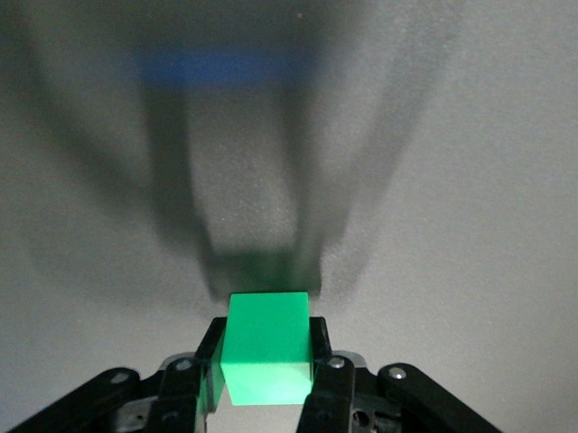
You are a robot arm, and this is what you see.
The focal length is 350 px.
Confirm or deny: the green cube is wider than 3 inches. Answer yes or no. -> No.
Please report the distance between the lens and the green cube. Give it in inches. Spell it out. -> Five inches.
